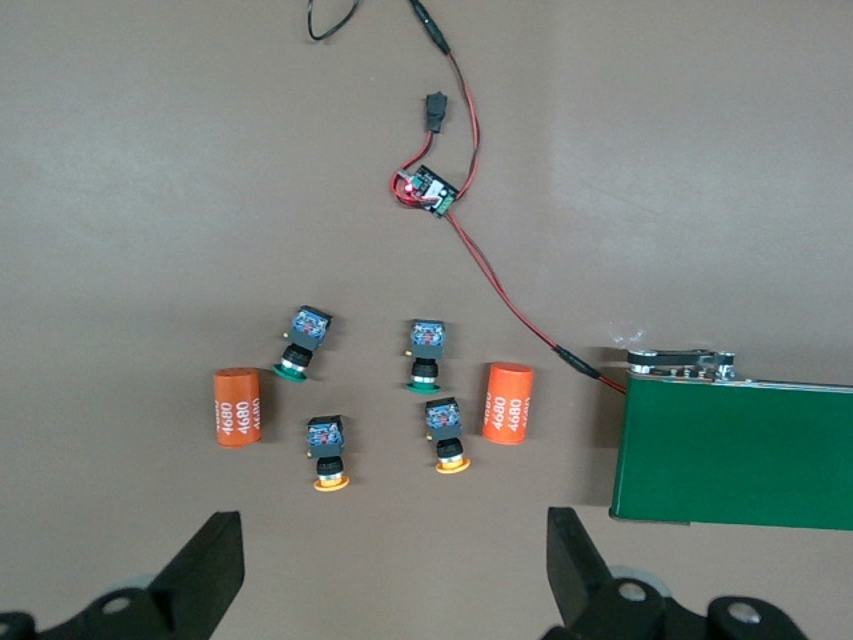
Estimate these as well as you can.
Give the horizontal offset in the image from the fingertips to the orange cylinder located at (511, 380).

right by 9.4 centimetres

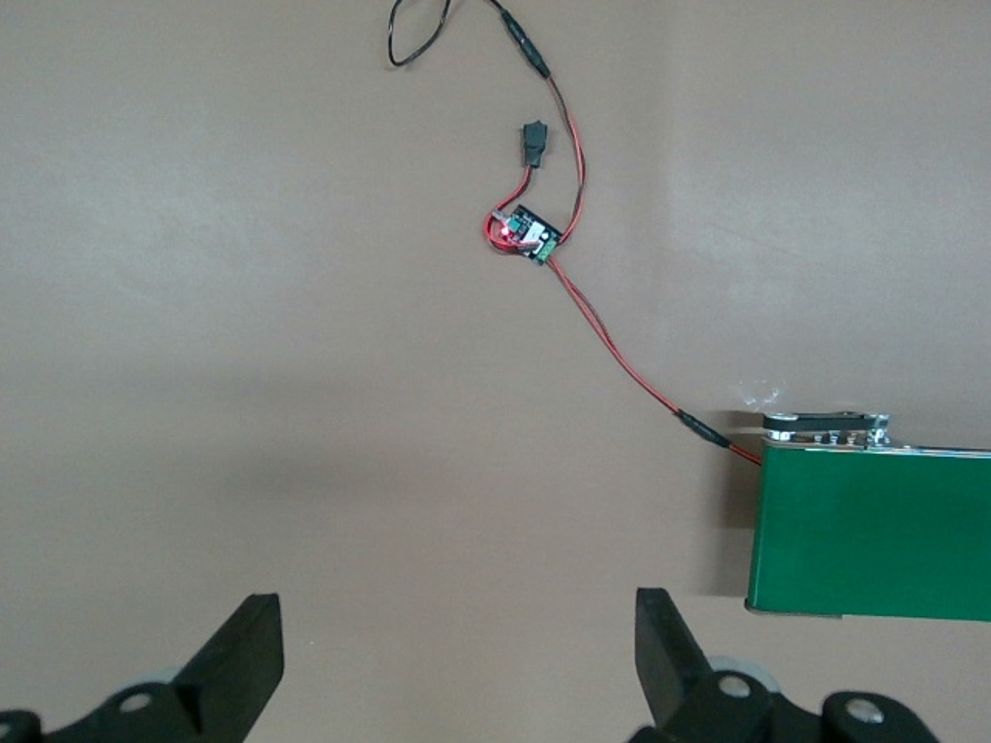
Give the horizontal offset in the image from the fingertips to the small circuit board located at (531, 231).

right by 3.8 centimetres

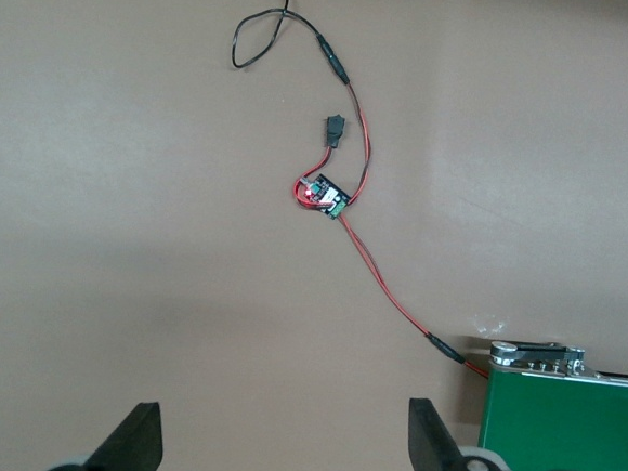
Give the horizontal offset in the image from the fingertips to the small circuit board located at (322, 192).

right by 1.9 centimetres

